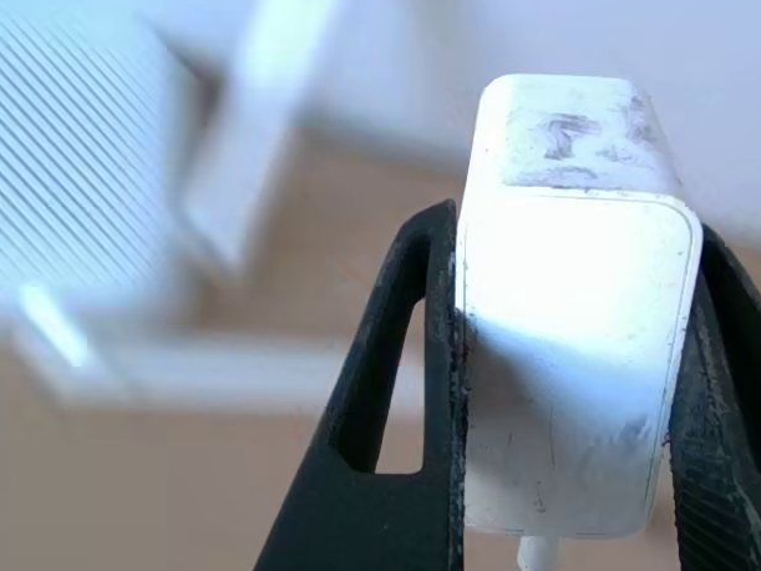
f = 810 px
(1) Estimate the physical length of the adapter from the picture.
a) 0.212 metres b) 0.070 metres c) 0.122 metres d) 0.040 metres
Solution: b)
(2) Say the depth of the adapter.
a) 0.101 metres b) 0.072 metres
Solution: a)
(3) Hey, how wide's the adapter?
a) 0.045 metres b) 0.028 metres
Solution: b)
